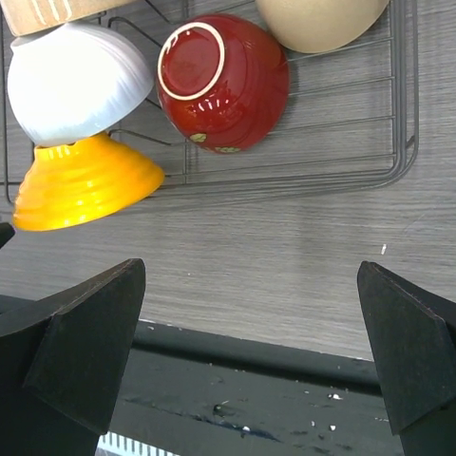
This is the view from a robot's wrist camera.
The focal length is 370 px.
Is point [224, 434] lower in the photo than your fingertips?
Yes.

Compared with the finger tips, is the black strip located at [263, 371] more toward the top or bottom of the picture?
The black strip located at [263, 371] is nearer the bottom of the picture than the finger tips.

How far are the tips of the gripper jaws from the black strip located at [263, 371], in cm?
23.9 cm in a straight line.

